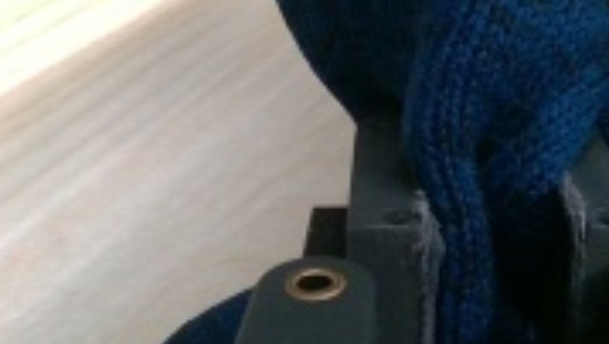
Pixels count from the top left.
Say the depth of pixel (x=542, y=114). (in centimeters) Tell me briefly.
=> 8.4cm from the camera.
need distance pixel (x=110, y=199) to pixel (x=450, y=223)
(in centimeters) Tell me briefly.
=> Roughly 12.1cm.
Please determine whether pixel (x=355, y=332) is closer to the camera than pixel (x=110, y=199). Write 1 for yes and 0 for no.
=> 1
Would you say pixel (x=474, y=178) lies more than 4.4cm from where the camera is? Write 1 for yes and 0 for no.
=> 1
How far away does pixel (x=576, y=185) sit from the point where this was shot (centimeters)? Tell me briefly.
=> About 8.1cm from the camera.
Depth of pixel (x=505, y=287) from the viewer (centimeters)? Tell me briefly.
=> Looks like 8.7cm.
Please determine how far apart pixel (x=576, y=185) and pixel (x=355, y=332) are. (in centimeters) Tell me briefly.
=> Around 3.3cm, point to point.
